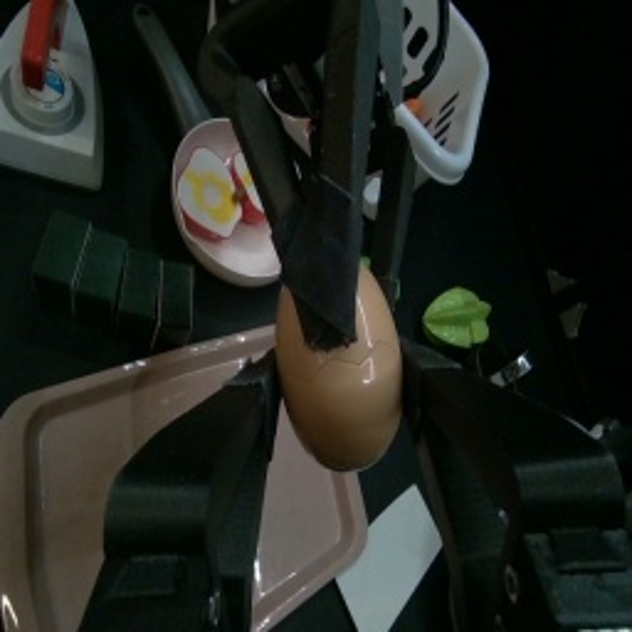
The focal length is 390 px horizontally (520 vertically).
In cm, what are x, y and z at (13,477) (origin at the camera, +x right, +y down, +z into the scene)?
(-15.8, 6.4, 19.9)

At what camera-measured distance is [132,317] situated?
0.23 m

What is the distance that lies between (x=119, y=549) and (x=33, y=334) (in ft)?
0.69

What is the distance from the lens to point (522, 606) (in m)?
0.07

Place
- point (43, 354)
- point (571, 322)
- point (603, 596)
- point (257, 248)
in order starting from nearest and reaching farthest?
point (603, 596) < point (43, 354) < point (257, 248) < point (571, 322)

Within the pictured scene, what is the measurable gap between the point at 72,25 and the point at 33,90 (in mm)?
58

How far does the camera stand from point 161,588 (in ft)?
0.22

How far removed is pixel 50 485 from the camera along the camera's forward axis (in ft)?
0.69

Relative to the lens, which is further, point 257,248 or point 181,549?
point 257,248

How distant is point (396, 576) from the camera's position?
29.6cm

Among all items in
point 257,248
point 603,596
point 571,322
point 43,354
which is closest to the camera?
point 603,596

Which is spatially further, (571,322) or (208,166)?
(571,322)

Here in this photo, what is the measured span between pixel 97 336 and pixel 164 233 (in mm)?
76

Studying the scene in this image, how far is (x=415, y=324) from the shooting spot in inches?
15.61

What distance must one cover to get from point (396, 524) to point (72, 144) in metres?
0.31

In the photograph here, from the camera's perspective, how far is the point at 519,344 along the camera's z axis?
0.48 metres

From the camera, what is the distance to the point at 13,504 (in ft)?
0.64

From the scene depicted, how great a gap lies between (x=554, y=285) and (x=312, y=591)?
45.5 cm

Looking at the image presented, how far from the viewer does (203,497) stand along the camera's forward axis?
0.07 meters

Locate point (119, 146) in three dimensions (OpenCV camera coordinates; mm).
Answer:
(-152, -96, 295)

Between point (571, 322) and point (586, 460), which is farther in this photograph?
point (571, 322)

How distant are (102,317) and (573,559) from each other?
244 millimetres

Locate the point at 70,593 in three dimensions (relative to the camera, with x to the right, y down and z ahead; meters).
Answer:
(-0.128, 0.108, 0.198)
